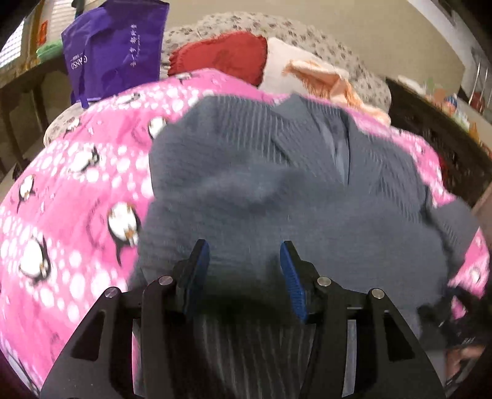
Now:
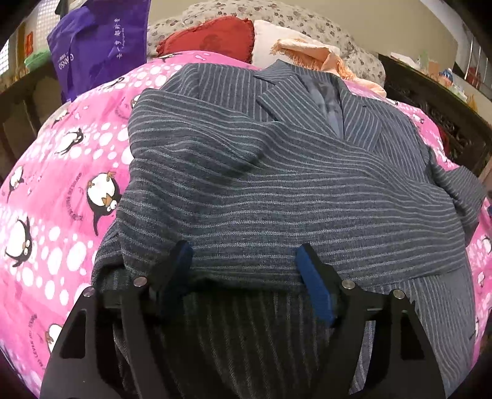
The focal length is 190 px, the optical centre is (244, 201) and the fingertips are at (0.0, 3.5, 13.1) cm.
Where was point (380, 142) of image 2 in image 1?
[381, 184]
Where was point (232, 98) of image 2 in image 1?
[249, 136]
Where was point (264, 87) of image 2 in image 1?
[279, 125]
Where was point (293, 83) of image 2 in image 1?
[306, 122]
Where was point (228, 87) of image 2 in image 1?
[245, 123]
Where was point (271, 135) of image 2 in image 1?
[284, 181]
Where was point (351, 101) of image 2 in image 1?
[359, 140]
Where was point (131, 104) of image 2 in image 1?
[148, 129]
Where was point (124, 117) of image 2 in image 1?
[141, 142]
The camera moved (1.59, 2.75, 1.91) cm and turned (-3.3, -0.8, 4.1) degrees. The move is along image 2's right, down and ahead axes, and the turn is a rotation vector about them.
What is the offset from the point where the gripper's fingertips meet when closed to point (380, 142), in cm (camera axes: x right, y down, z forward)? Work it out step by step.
Match in image 1: (381, 184)
Lens distortion: too large to triangulate
Depth by eye: about 20.3 cm
Right of the camera: about 18.8 cm
Down from the camera: about -8.1 cm
Offset = (right, down, depth) - fingertips = (18.8, -8.1, 20.3) - (0.0, 3.5, 13.1) = (18.8, -11.6, 7.2) cm
Is that point where the fingertips would close? no
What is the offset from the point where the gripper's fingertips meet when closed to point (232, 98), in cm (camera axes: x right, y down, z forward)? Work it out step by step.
Match in image 1: (249, 136)
Lens distortion: too large to triangulate
Depth by eye: about 19.1 cm
Right of the camera: about -1.3 cm
Down from the camera: about -11.5 cm
Offset = (right, down, depth) - fingertips = (-1.3, -11.5, 19.1) - (0.0, 3.5, 13.1) = (-1.3, -15.0, 6.0) cm
Is that point where the fingertips would close? no
